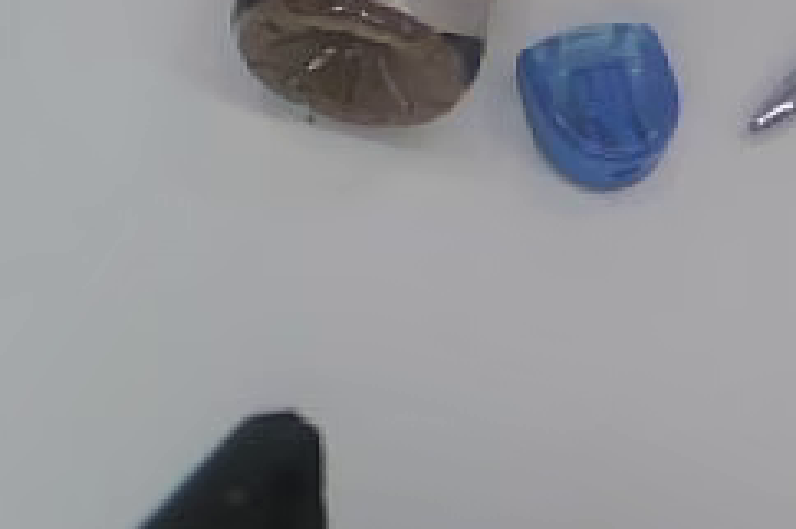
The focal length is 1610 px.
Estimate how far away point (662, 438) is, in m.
0.379
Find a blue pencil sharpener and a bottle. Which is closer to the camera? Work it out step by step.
Blue pencil sharpener: at (597, 87), depth ≈ 39.5 cm
Bottle: at (363, 4), depth ≈ 35.1 cm
Comparison: 35.1 < 39.5
Answer: bottle
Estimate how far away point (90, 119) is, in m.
0.389
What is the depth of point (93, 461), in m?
0.355
